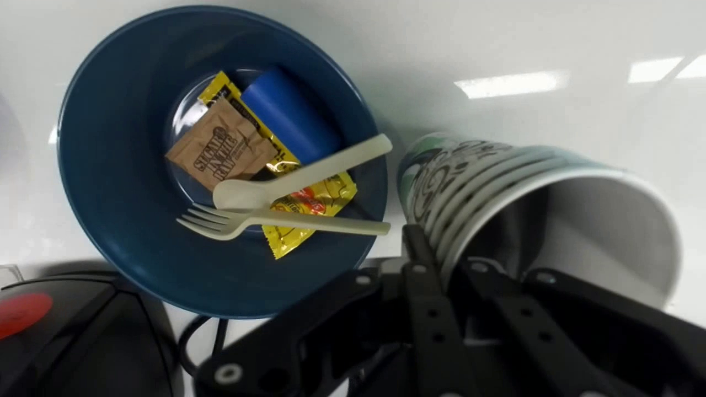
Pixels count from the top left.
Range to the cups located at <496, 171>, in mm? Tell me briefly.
Roughly 144 mm from the viewpoint.

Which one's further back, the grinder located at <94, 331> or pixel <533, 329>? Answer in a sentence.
The grinder located at <94, 331> is the more distant one.

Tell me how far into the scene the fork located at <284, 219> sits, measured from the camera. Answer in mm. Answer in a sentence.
It's roughly 242 mm from the lens.

